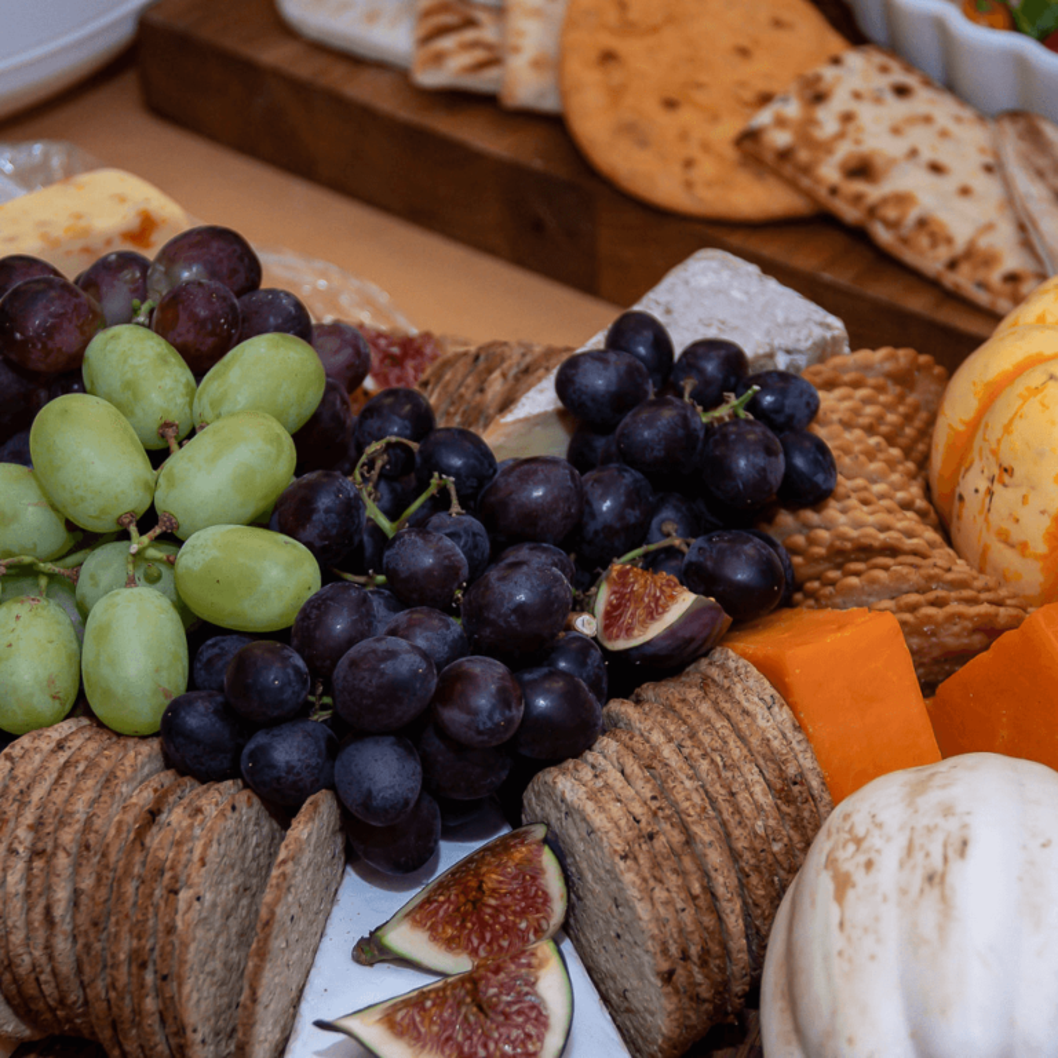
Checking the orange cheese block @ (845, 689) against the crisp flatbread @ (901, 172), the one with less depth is the orange cheese block.
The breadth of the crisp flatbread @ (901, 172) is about 5.5 cm.
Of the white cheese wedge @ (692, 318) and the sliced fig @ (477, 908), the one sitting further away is the white cheese wedge.
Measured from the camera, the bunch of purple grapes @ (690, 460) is 40.3 cm away.
